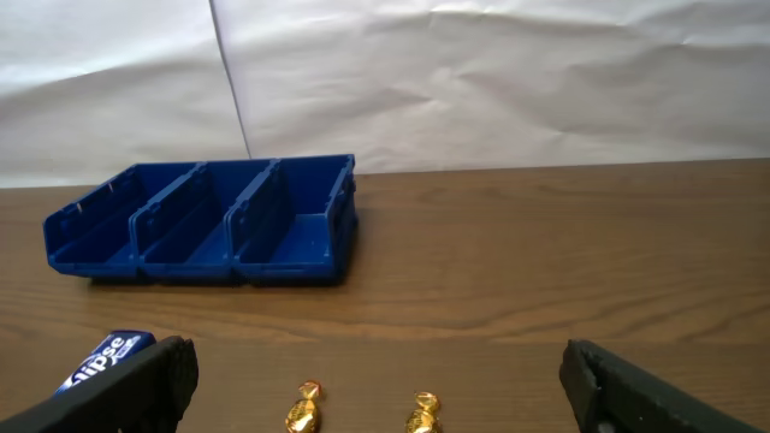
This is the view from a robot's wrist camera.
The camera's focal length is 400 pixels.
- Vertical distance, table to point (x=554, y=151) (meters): 0.021
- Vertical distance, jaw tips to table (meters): 0.170
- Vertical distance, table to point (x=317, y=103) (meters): 0.112
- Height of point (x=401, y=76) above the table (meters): 0.142
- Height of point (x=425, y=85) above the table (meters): 0.128
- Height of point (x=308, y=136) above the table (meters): 0.063
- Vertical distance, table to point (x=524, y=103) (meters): 0.095
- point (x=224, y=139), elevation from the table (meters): 0.065
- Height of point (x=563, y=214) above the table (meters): 0.000
